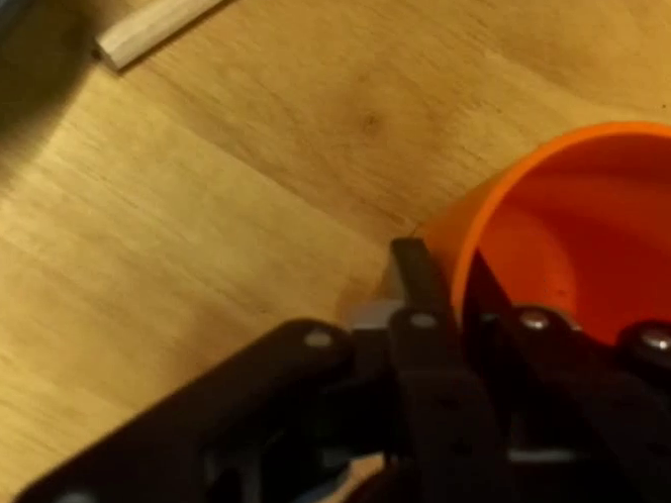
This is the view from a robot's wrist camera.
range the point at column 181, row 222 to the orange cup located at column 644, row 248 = 12.7 cm
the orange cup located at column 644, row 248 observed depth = 20.0 cm
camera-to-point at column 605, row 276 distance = 21.8 cm
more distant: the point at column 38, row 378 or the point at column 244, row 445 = the point at column 38, row 378
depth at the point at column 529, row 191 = 22.1 cm
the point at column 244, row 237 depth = 21.8 cm
